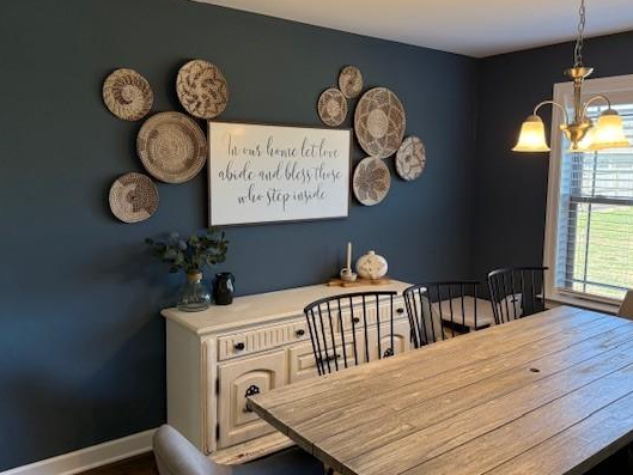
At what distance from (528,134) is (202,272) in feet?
5.78

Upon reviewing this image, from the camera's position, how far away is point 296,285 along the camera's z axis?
332cm

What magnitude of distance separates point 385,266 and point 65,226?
1902 millimetres

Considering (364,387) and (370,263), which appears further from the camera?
(370,263)

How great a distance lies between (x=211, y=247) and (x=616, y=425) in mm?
1936

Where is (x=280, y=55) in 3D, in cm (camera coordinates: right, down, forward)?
(-21, -105, 309)

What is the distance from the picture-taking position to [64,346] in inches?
102

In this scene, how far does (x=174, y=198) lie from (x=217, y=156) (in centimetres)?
32

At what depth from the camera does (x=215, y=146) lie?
2867 millimetres

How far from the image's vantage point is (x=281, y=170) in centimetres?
314

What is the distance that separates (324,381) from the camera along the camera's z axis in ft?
6.15

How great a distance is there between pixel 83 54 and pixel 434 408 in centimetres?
216

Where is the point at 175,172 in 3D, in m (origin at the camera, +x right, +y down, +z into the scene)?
(-0.72, -0.33, 2.75)

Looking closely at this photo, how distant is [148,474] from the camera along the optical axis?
8.84ft

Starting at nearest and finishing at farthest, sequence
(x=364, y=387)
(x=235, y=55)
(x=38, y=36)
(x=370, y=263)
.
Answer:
(x=364, y=387)
(x=38, y=36)
(x=235, y=55)
(x=370, y=263)

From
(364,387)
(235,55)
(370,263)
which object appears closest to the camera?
(364,387)

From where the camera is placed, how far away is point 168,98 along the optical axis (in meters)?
2.74

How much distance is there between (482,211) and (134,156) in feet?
8.95

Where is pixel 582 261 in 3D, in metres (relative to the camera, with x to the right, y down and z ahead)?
(1.82, 0.16, 3.67)

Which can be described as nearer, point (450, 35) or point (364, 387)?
point (364, 387)

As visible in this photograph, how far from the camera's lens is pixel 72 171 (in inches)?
99.6

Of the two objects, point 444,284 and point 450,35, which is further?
point 450,35

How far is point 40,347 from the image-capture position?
2.54m
